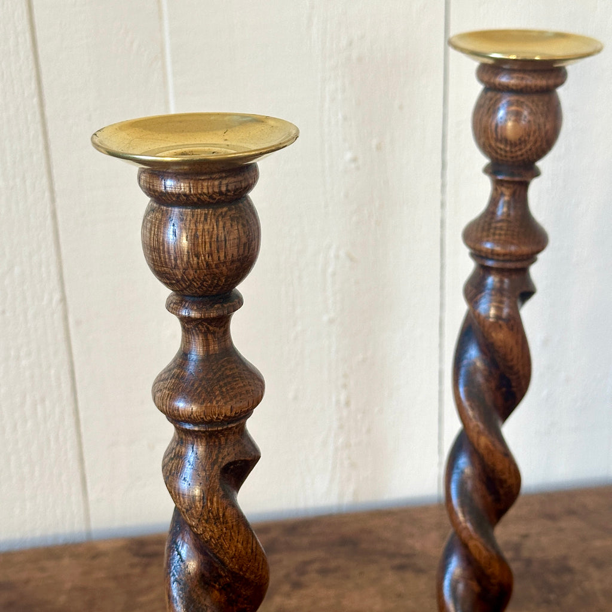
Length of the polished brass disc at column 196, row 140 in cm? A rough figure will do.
6 centimeters
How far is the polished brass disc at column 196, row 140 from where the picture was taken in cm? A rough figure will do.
37 centimeters
